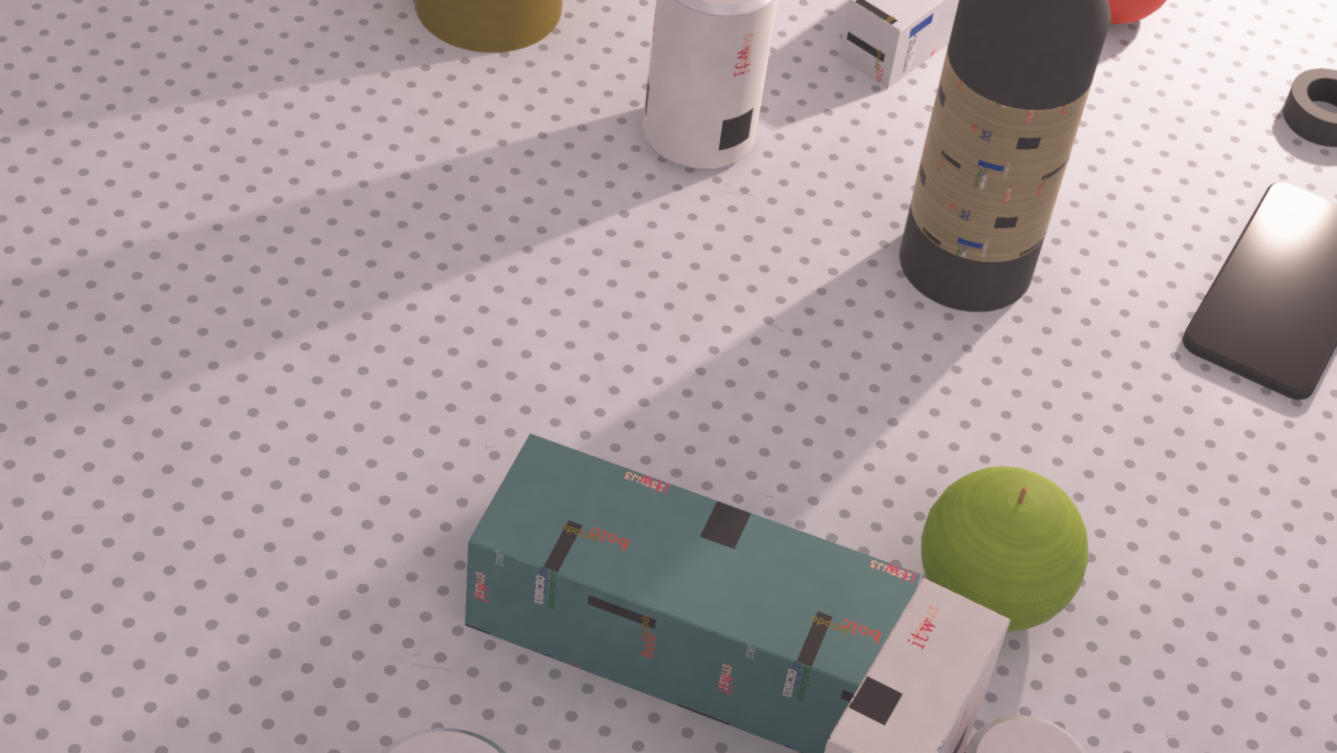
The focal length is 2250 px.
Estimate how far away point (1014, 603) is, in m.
1.056
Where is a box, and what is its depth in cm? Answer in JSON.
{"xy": [680, 594], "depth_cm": 101.5}
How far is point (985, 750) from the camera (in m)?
0.898
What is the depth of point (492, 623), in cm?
106.5
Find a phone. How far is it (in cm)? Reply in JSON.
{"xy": [1275, 296], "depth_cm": 126.0}
